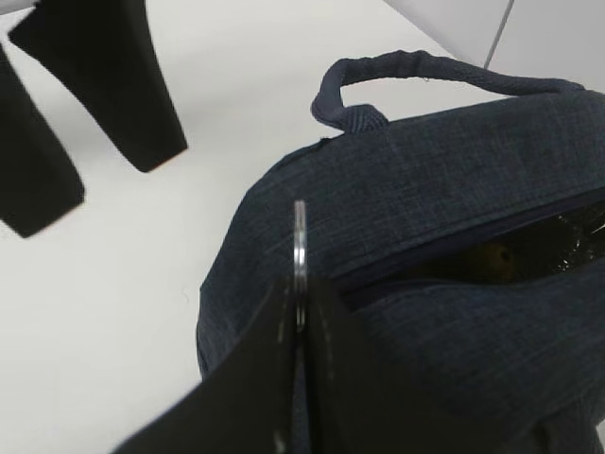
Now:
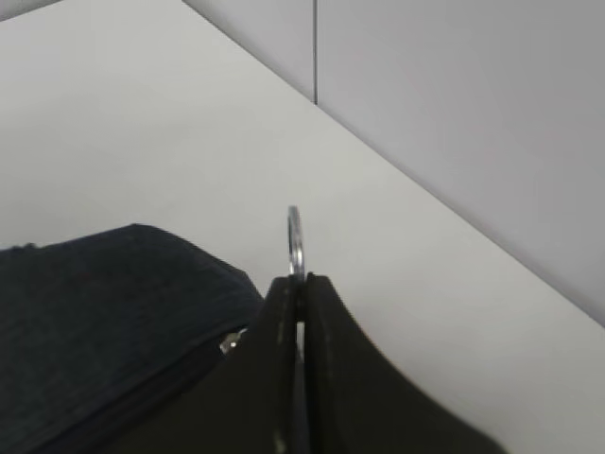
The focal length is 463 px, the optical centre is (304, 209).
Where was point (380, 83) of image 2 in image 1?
[581, 76]
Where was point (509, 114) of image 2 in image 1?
out of view
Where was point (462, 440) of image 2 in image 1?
on the gripper
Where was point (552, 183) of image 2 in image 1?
out of view
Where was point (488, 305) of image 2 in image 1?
out of view
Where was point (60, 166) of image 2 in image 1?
[271, 116]
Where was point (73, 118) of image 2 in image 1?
[274, 75]
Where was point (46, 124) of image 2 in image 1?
[251, 77]
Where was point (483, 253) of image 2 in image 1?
out of view
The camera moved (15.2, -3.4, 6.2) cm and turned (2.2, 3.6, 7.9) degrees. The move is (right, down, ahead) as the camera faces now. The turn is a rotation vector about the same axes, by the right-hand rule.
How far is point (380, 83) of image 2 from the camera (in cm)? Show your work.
Match in image 1: (581, 76)
Lens distortion: small
Corrected for the turn = (581, 76) rotated by (-2.2, -3.6, -7.9) degrees = (522, 66)
Parallax in x = 522 - 380 = 142 px
Pixels from centre = 522 - 304 = 218 px
Depth = (focal length * move right - pixels from centre * move ahead) / parallax = (463 * 15.2 - 218 * 6.2) / 142 = (7037.6 - 1351.6) / 142 = 5686 / 142 = 40.0 cm
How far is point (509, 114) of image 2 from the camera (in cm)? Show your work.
Match in image 1: out of view, so can't triangulate
Estimated depth: about 31.9 cm
